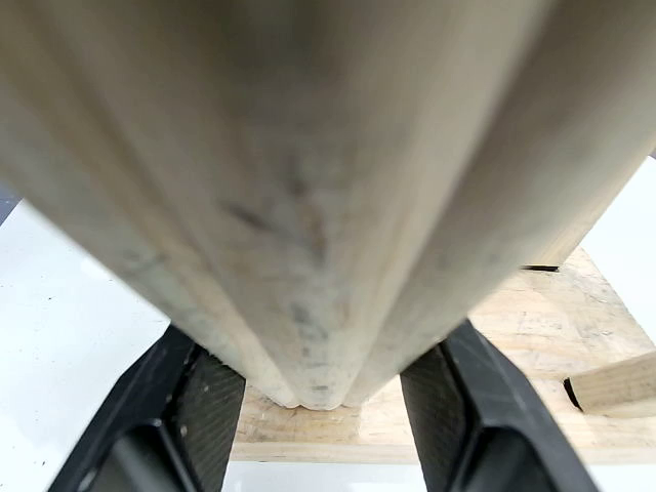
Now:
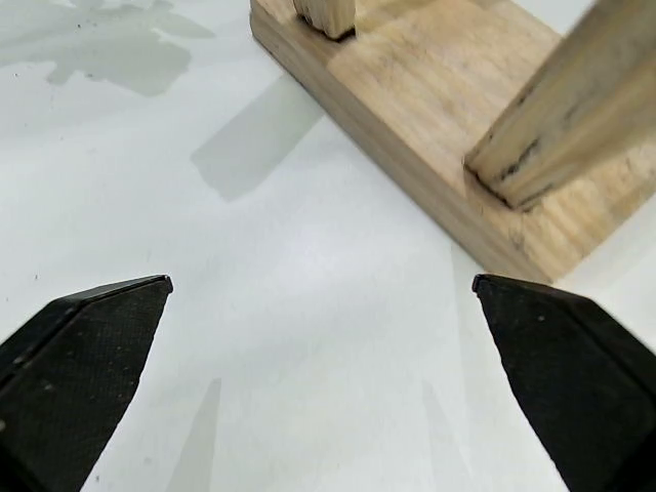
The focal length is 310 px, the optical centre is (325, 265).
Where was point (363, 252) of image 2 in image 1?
out of view
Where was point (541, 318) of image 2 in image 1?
on the gripper
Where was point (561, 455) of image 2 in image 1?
on the gripper
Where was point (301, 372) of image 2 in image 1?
out of view
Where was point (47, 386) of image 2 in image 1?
on the gripper
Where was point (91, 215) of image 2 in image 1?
hidden
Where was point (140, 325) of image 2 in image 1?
on the gripper
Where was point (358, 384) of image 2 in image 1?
out of view
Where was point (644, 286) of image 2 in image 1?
out of view
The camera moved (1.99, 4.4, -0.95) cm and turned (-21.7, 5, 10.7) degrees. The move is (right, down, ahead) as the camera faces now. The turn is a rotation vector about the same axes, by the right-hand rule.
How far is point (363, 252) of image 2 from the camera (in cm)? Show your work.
Same point in image 1: out of view, so can't triangulate
Estimated depth ≈ 15.7 cm
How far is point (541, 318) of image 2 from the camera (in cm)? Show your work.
Same point in image 1: it moves with the camera, so can't triangulate
Estimated depth ≈ 6.9 cm
